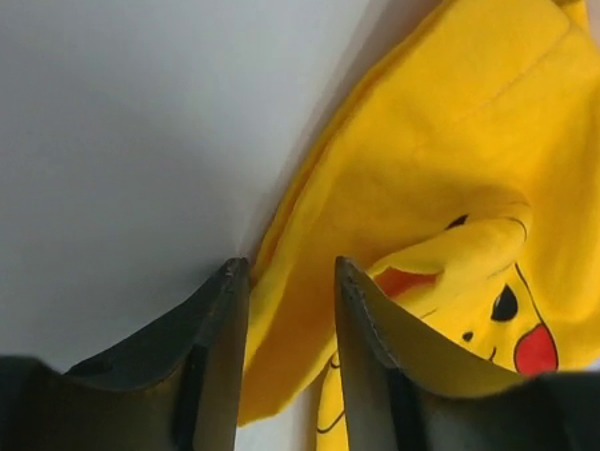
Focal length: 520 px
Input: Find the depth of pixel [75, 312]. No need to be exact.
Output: Seen from the camera, pixel [75, 312] lies at a depth of 11cm.
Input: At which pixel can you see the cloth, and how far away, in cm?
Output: [478, 147], 19cm
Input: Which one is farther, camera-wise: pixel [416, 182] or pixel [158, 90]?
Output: Of pixel [416, 182] and pixel [158, 90], the more remote from the camera is pixel [416, 182].
